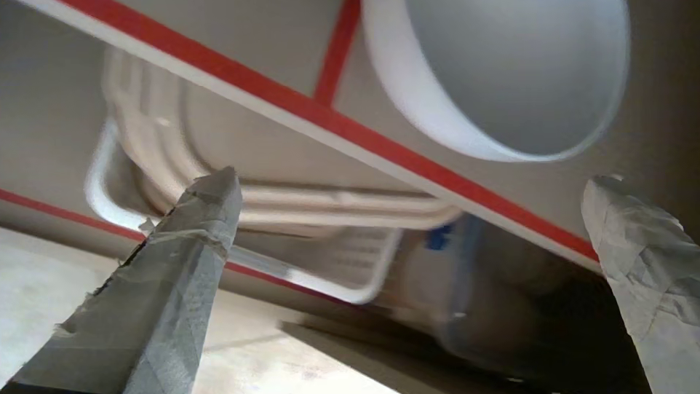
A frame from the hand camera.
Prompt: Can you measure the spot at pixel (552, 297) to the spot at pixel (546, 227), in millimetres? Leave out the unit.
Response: 341

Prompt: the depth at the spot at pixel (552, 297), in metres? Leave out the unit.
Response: 0.548

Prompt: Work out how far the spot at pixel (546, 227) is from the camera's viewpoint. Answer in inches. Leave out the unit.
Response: 10.0

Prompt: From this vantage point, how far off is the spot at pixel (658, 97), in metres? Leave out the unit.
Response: 0.309

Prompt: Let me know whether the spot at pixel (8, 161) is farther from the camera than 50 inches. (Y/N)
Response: N

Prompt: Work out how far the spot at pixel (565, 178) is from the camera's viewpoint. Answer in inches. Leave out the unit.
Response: 10.2

